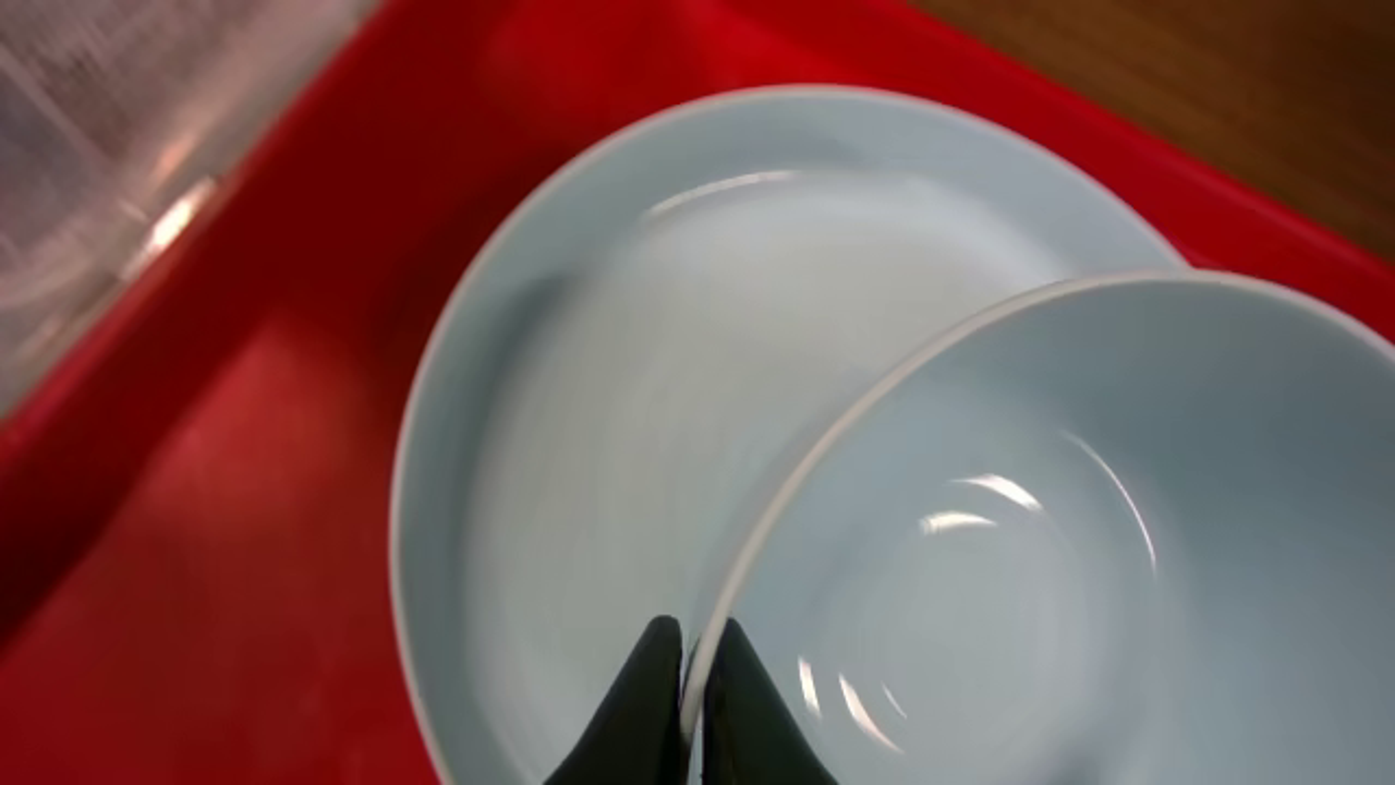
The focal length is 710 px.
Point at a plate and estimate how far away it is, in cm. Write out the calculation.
Location: (792, 225)
Endpoints: (394, 600), (988, 124)
Size in the image = √((988 - 394)² + (600 - 124)²) = 761 px
Real size ≈ 16.5 cm
Distance from the camera = focal length × real size / size in the image = 710 × 16.5 / 761 = 15.4 cm
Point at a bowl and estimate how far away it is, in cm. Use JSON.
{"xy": [1058, 592], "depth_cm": 14.2}
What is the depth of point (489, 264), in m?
0.143
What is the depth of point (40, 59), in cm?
9.5
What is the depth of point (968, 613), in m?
0.141
